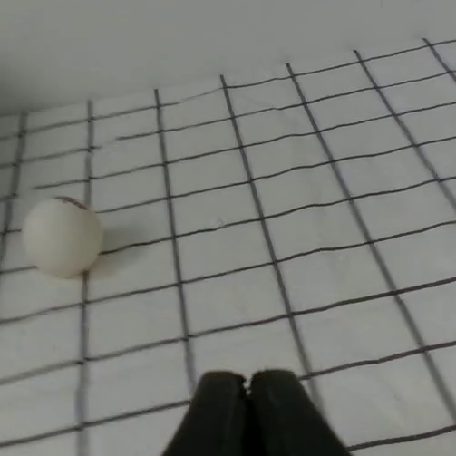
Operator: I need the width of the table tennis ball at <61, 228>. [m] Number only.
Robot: 0.040
